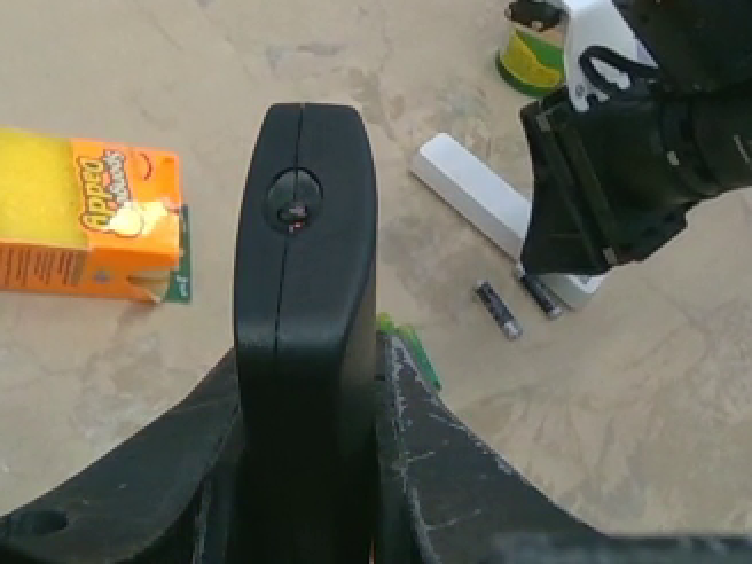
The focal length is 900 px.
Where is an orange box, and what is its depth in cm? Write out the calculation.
Position in the image: (12, 209)
Edges: (42, 290), (54, 137)
Size in pixels = √((54 - 42)² + (290 - 137)²) = 153 px
Actual size ≈ 7.8 cm
Depth = focal length × actual size / size in pixels = 900 × 7.8 / 153 = 45.9 cm
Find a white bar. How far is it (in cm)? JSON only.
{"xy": [445, 168], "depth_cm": 60.1}
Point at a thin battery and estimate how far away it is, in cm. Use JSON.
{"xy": [487, 294], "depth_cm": 56.0}
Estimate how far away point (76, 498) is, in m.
0.078
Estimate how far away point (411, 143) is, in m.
0.637
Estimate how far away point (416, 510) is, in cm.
7.6
